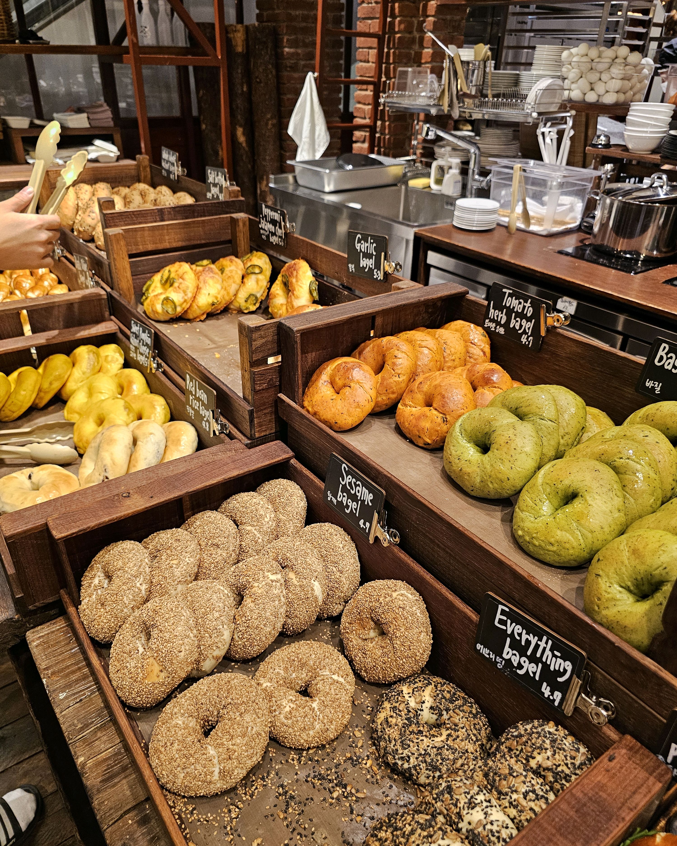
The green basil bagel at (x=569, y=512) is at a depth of 678 mm.
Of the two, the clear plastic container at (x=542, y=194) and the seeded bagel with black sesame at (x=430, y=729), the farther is the clear plastic container.
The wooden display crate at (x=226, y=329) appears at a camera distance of 1203 mm.
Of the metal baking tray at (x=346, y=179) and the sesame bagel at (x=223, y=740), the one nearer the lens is the sesame bagel.
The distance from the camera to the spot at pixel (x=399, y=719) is 691 mm.
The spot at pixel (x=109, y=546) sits 810 mm from the camera.
